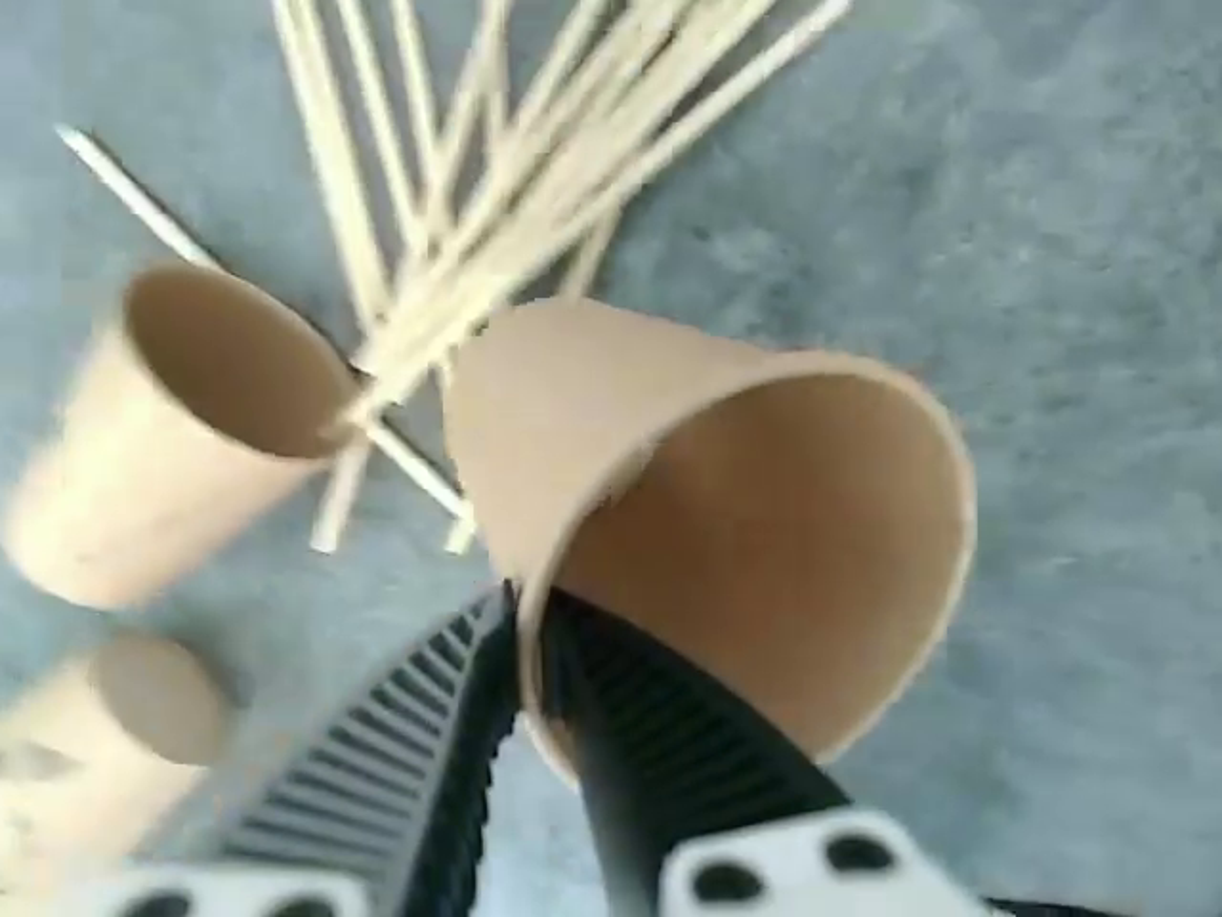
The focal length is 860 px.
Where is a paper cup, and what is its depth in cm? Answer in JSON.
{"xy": [142, 444], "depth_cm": 20.4}
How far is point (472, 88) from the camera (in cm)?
23.0
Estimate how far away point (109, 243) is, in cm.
26.4
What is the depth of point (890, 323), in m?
0.224
